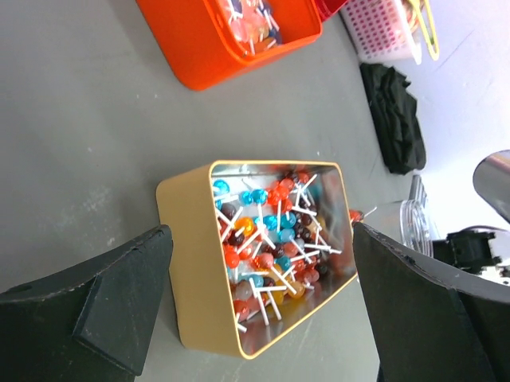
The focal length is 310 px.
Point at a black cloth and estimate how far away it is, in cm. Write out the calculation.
Position in the image: (392, 105)
Edge pixels: (383, 66), (410, 170)
Apparent span = √((410 - 383)² + (170 - 66)²) = 107 px
Actual span ≈ 23.0 cm
Distance = focal length · actual span / apparent span = 310 · 23.0 / 107 = 66.6 cm
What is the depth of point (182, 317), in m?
0.190
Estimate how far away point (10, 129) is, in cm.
14.6
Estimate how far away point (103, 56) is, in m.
0.191
